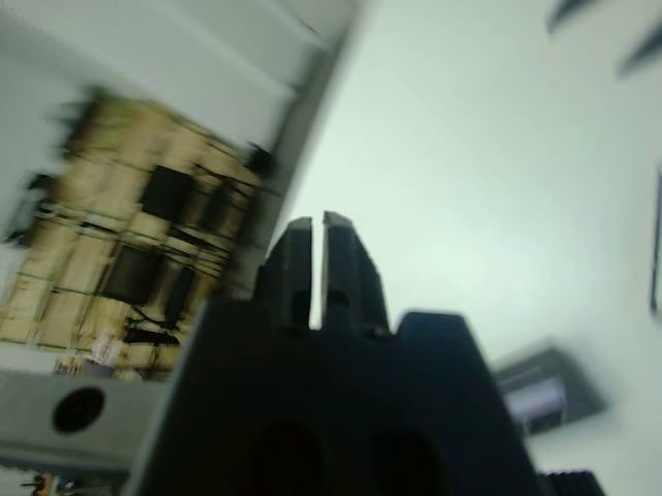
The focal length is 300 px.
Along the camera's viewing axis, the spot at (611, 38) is 274 millimetres out.
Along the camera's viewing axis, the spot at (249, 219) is 2486 millimetres out.
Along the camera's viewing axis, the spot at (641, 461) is 171 millimetres out.
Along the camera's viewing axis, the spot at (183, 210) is 2256 millimetres out.
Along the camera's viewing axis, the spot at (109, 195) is 2116 millimetres out.
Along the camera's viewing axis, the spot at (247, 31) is 2266 millimetres out.
